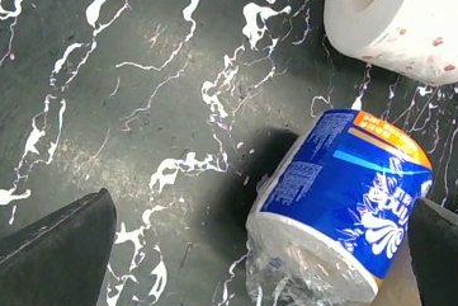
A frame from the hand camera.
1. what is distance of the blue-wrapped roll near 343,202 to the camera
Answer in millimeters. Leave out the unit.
323
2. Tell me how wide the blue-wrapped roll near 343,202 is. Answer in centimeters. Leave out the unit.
11
